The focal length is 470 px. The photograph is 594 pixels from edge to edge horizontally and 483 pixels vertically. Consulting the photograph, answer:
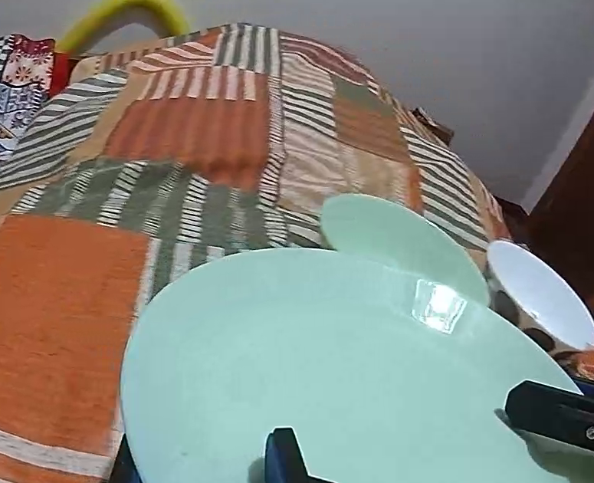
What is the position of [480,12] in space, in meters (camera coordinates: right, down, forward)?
(0.779, -0.955, 1.673)

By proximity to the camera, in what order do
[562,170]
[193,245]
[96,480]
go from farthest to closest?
[562,170]
[193,245]
[96,480]

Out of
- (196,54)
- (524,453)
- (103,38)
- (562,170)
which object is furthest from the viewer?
(562,170)

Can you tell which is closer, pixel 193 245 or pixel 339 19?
pixel 193 245

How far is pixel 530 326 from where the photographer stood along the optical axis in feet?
1.182

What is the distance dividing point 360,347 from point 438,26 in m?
1.845

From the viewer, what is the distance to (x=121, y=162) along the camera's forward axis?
1.337 ft

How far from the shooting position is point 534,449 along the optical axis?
156 millimetres

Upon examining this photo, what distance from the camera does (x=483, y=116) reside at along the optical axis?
2029mm

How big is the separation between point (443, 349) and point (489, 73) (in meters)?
2.032

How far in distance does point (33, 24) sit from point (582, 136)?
8.117 feet

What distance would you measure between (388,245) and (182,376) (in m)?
0.299

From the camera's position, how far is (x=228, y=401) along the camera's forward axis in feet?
0.418

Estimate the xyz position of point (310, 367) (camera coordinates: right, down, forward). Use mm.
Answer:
(5, 42, 155)

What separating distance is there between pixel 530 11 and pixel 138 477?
2.220m

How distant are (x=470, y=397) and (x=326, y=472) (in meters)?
0.079

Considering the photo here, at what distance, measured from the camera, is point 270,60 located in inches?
27.59

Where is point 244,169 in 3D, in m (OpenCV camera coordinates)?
(-0.051, -0.074, 0.476)

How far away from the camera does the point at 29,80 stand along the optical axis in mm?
808

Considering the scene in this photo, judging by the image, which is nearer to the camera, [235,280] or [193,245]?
[235,280]

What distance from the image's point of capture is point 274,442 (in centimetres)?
10.5

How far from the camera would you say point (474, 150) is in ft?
7.045

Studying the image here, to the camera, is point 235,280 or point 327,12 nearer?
point 235,280
